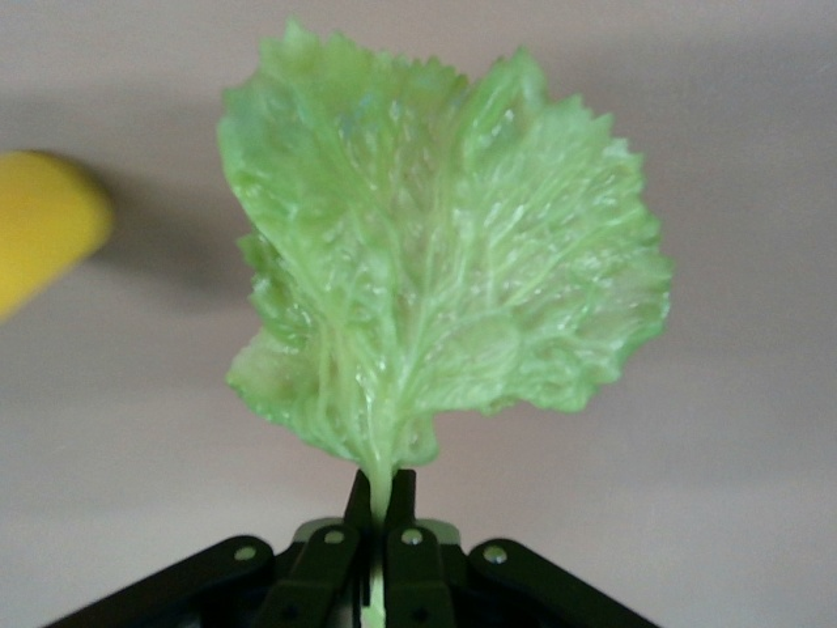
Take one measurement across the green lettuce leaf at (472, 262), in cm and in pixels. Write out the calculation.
True span ≈ 10.8 cm
Endpoints: (255, 271), (663, 256)
Apparent span = √((663 - 255)² + (271 - 256)²) = 408 px
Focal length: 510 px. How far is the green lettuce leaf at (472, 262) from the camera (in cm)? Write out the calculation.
Distance from the camera = focal length × true span / apparent span = 510 × 10.8 / 408 = 13.5 cm
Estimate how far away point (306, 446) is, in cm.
26.3
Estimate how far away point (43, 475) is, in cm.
28.0
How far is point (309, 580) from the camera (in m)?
0.098
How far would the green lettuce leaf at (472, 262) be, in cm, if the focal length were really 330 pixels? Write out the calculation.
Distance from the camera = focal length × true span / apparent span = 330 × 10.8 / 408 = 8.7 cm
